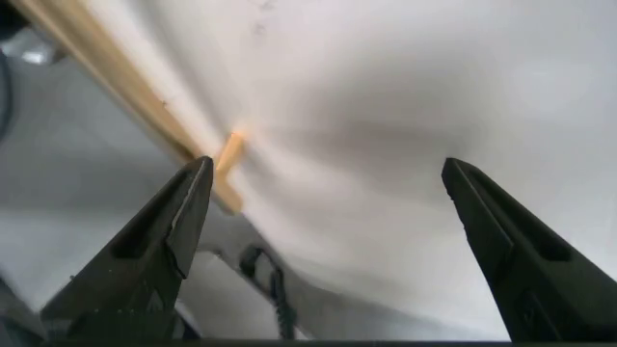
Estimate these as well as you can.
The spot at pixel (68, 186) sits 67 cm from the camera.
The spot at pixel (40, 186) sits 63 cm from the camera.
The spot at pixel (23, 92) sits 54 cm from the camera.
The spot at pixel (281, 280) sits 69 cm from the camera.
The spot at pixel (68, 125) sits 62 cm from the camera.
The spot at pixel (67, 119) sits 61 cm from the camera.
